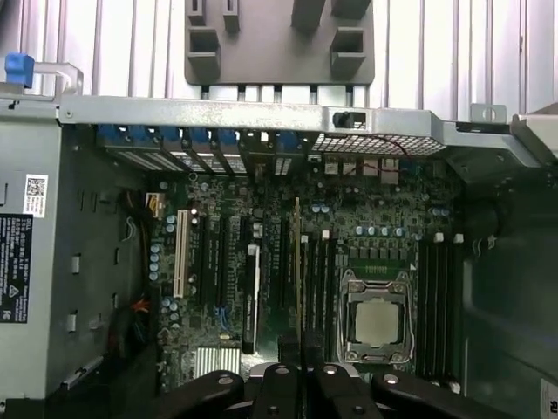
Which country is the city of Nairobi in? Nairobi is in Kenya.
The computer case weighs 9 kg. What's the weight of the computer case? 9 kg
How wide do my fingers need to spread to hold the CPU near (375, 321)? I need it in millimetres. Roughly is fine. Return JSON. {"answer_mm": 43}
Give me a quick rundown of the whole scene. An open metal computer case lies on a light, ridged surface, with a green circuit board, slots and a square metal-topped chip inside. A dark gray plate with raised blocks sits above the case, and black gripper parts reach in from the bottom.
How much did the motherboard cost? Can't tell from the photo.
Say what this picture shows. It's a view down into an open computer case with its motherboard exposed and a dark gripper at the bottom edge.
